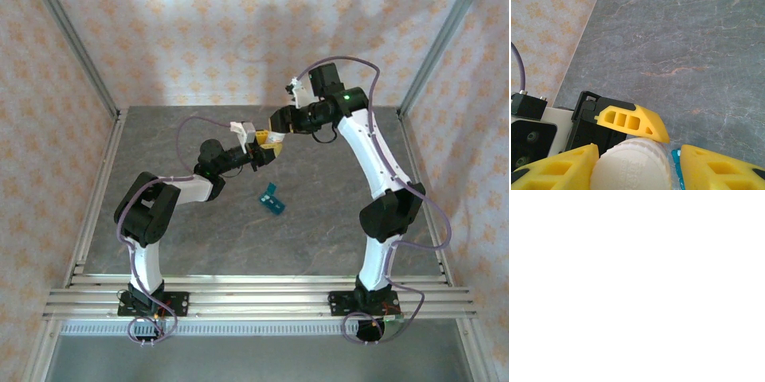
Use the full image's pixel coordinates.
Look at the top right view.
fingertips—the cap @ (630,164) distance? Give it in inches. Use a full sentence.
The Euclidean distance from the gripper fingertips to the cap @ (630,164) is 0.5 in.

